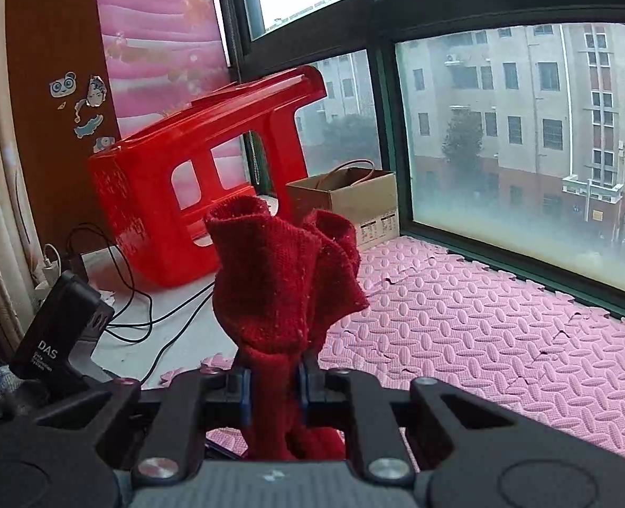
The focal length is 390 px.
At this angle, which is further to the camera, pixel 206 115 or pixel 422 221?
pixel 422 221

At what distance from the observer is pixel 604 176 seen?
1.435 feet

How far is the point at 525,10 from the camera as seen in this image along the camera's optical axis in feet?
1.356

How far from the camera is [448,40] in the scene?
22.77 inches

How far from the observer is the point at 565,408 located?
0.309m

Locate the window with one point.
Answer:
(538, 146)

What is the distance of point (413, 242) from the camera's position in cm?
74.2

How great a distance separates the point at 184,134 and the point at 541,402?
0.657 meters

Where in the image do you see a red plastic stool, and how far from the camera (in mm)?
[189,188], 1044 mm

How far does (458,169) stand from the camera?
26.65 inches

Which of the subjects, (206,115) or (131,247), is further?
(131,247)

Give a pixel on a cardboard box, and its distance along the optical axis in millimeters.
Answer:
(353,199), 703 millimeters

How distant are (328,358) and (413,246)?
13.78 inches

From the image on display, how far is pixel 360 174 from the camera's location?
0.833 metres

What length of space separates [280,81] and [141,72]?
0.513 m

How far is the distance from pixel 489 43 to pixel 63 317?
0.660 meters

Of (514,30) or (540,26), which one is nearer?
(540,26)

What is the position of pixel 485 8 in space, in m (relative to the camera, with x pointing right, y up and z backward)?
(0.271, 0.366, -0.465)

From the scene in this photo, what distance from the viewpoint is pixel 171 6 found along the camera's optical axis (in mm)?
977

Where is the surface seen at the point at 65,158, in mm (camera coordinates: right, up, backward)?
(-647, 257, -869)
